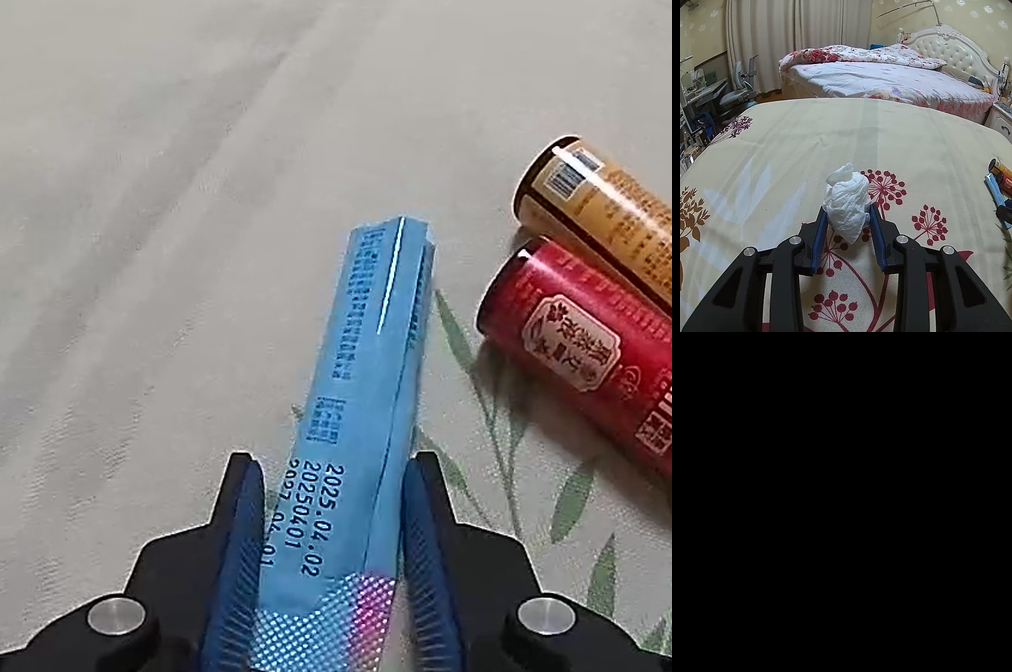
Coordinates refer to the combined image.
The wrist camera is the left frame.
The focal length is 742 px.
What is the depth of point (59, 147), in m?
0.183
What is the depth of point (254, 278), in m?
0.157
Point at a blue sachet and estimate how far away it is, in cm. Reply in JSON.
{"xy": [351, 434], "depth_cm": 12.4}
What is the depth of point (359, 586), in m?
0.111
